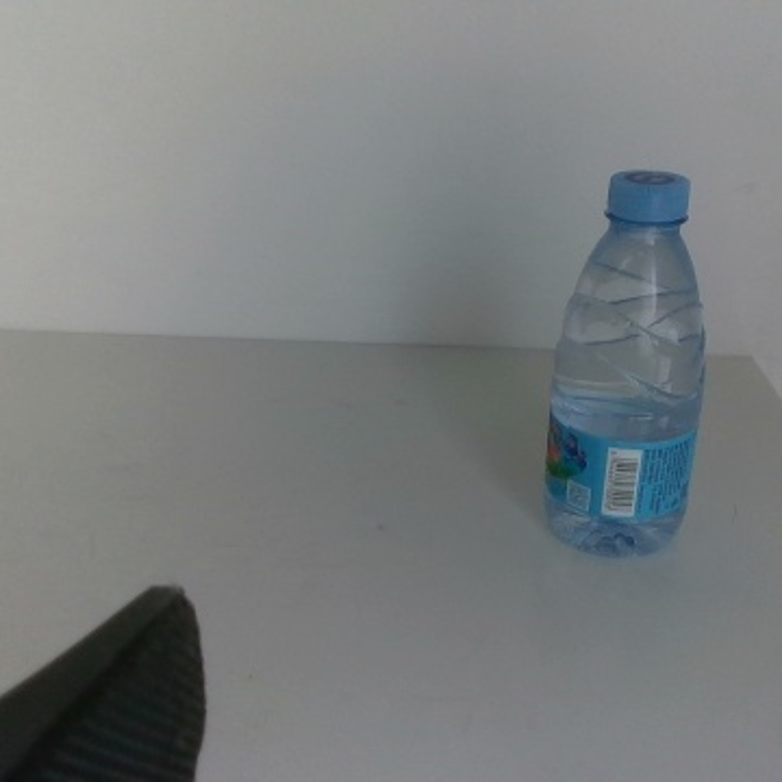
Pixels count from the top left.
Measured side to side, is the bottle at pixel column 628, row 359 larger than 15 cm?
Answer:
No
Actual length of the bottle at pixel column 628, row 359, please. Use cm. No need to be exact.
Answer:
Approximately 17 cm
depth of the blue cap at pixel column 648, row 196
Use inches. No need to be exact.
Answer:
Approximately 15 in
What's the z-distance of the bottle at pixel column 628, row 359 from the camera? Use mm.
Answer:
Approximately 405 mm
